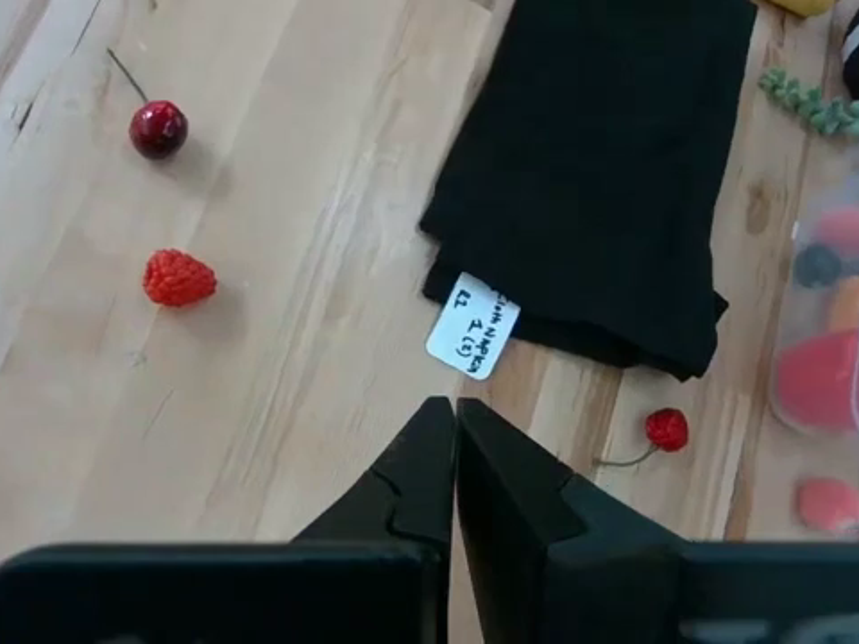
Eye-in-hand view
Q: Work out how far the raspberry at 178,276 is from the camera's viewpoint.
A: About 0.223 meters.
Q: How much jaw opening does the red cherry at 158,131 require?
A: About 0.023 meters across.
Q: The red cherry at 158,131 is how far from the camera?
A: Somewhere near 0.229 meters.
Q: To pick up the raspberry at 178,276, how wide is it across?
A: Best guess: 0.026 meters.
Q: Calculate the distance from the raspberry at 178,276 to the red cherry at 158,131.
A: They're about 0.059 meters apart.
